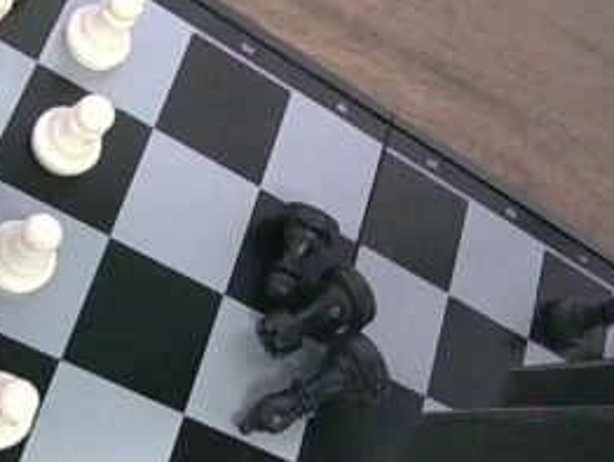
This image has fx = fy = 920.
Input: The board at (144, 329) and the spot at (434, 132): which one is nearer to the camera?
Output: Comparing the board at (144, 329) with the spot at (434, 132), the nearer to the camera is the board at (144, 329).
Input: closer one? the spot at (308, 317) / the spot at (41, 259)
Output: Checking the spot at (308, 317) against the spot at (41, 259), the one with less depth is the spot at (41, 259).
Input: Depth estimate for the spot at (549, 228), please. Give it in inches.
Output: The distance from the camera to the spot at (549, 228) is 11.6 inches.
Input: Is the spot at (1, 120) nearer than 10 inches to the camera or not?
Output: Yep.
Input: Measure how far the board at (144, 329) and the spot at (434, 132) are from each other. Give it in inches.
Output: Measured point to point, the board at (144, 329) and the spot at (434, 132) are 5.2 inches apart.
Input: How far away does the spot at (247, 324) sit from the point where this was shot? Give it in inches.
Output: The spot at (247, 324) is at a depth of 8.9 inches.
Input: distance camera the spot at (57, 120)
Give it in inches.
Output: The picture puts the spot at (57, 120) at a depth of 8.1 inches.
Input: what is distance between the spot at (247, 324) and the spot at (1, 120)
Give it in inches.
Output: The segment joining the spot at (247, 324) and the spot at (1, 120) has a length of 3.0 inches.
